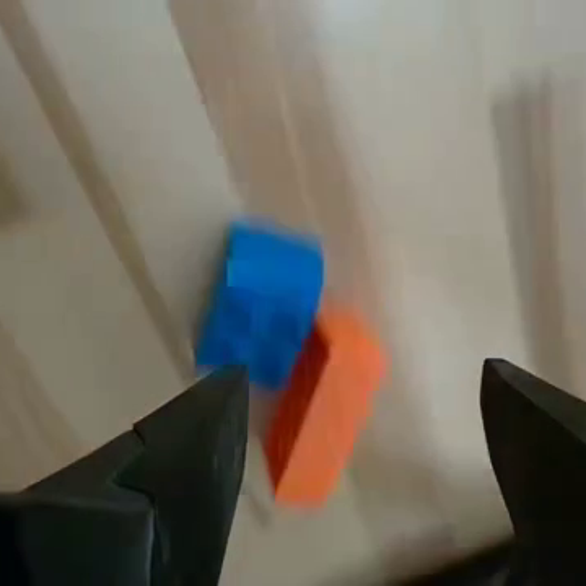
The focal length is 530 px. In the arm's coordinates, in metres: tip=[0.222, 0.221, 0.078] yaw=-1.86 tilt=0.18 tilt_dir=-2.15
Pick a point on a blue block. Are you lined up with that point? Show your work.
Blue block: pixel (261, 301)
Going straight down, the gripper lands at: (309, 271)
Error right in the picture ≈ -0.016 m
Error up in the picture ≈ -0.007 m
Picture right, in the arm's axes = (cos(yaw), sin(yaw)) = (cos(-1.86), sin(-1.86)) = (-0.285, -0.958)
Picture up, in the arm's axes = (-sin(yaw), cos(yaw)) = (0.958, -0.285)
Move = error right × picture right + error up × picture up = -0.016 × (-0.285, -0.958) + (-0.007) × (0.958, -0.285) = (-0.002, 0.017) m
Goal = tip + move = (0.222, 0.221) + (-0.002, 0.017) = (0.220, 0.238) m
Distance to move = √((-0.002)² + 0.017²) = 0.017 m
Lined up (within 0.02 m)? 0.017 < 0.02, so yes
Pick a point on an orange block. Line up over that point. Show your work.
Orange block: pixel (326, 406)
Going straight down, the gripper lands at: (309, 271)
Error right in the picture ≈ 0.003 m
Error up in the picture ≈ -0.042 m
Picture right, in the arm's axes = (cos(yaw), sin(yaw)) = (cos(-1.86), sin(-1.86)) = (-0.285, -0.958)
Picture up, in the arm's axes = (-sin(yaw), cos(yaw)) = (0.958, -0.285)
Move = error right × picture right + error up × picture up = 0.003 × (-0.285, -0.958) + (-0.042) × (0.958, -0.285) = (-0.041, 0.009) m
Goal = tip + move = (0.222, 0.221) + (-0.041, 0.009) = (0.181, 0.230) m
Distance to move = √((-0.041)² + 0.009²) = 0.042 m
Lined up before moving (within 0.02 m)? 0.042 ≥ 0.02, so no
